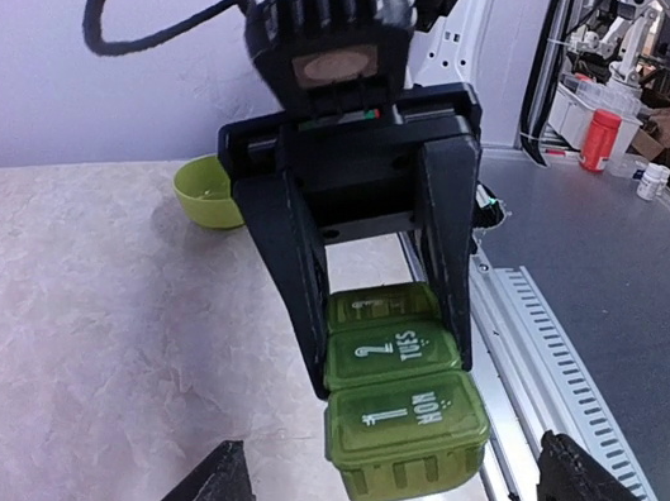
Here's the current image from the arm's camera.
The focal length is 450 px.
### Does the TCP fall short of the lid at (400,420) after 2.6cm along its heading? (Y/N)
N

